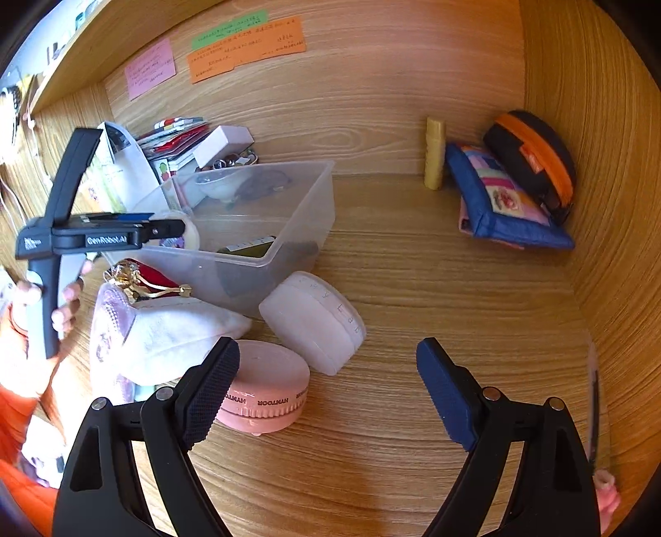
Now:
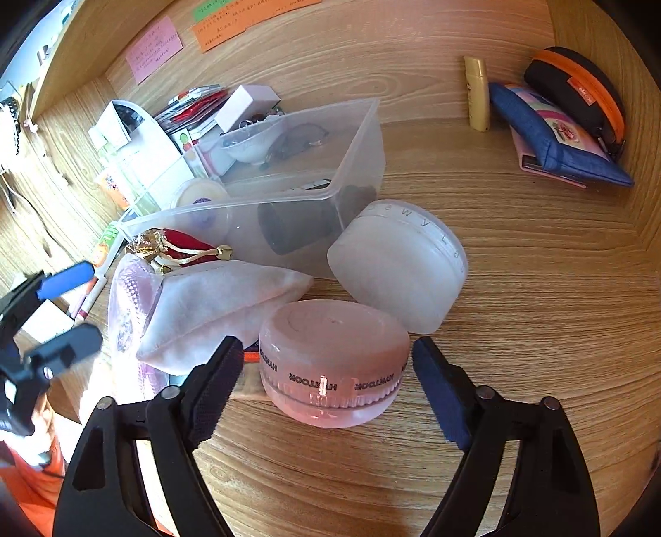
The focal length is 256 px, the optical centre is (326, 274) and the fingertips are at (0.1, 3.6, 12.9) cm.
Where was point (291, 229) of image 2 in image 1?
[237, 280]
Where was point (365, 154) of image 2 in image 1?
[312, 214]
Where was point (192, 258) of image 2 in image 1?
[160, 293]
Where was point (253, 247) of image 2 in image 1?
[210, 287]
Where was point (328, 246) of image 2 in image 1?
[260, 301]
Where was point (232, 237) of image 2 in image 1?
[193, 277]
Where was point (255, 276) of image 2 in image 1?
[206, 316]
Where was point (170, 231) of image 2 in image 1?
[143, 266]
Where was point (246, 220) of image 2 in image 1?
[206, 263]
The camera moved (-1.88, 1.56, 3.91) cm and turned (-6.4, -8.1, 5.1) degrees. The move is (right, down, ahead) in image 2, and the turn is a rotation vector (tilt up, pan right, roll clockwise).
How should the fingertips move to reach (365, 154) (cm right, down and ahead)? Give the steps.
In image 1: (312, 214)
Lens distortion: too large to triangulate
Depth by eye ~ 15.7 cm
Right of the camera ~ 2.6 cm
Down from the camera ~ -8.1 cm
From the fingertips = (right, down, depth) - fingertips = (2.6, -8.1, 15.7) - (0.1, 3.6, 12.9) = (2.5, -11.7, 2.8) cm
Between the fingers? no
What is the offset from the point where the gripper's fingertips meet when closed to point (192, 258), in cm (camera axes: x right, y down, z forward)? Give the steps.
In image 1: (160, 293)
Lens distortion: too large to triangulate
Depth by eye ~ 15.2 cm
Right of the camera ~ -8.8 cm
Down from the camera ~ -1.1 cm
From the fingertips = (right, down, depth) - fingertips = (-8.8, -1.1, 15.2) - (0.1, 3.6, 12.9) = (-8.9, -4.7, 2.3) cm
Between the fingers? no
